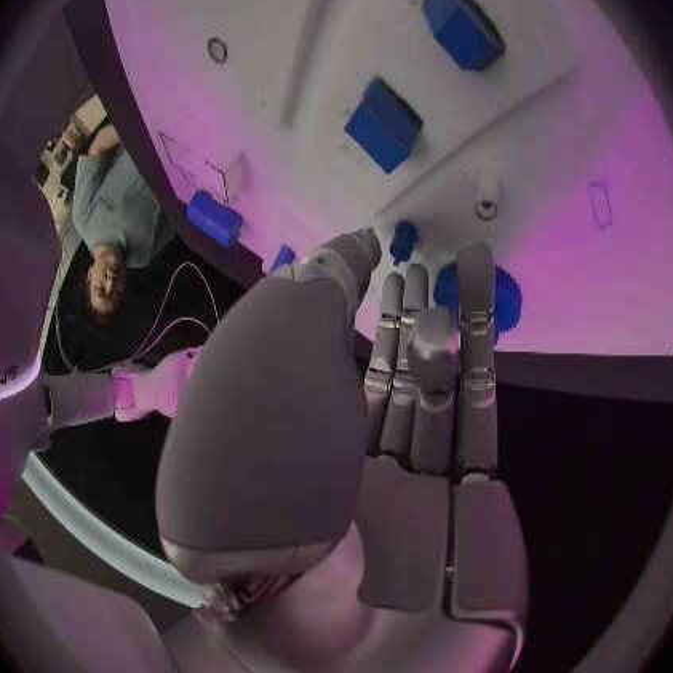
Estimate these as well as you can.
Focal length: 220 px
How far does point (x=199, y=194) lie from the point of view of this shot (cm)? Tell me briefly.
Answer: Point (x=199, y=194) sits 19.1 cm from the camera.
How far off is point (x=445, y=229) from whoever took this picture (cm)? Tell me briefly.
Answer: The estimated depth of point (x=445, y=229) from the camera is 11.0 cm.
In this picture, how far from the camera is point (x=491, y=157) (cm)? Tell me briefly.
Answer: Along the camera's viewing axis, point (x=491, y=157) is 6.2 cm out.
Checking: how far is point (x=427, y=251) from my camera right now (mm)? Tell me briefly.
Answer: Point (x=427, y=251) appears at a camera distance of 133 mm.
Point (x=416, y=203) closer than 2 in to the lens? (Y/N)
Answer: N
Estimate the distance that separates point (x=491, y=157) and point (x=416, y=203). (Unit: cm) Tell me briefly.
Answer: Point (x=416, y=203) lies at a distance from point (x=491, y=157) of about 4.8 cm.
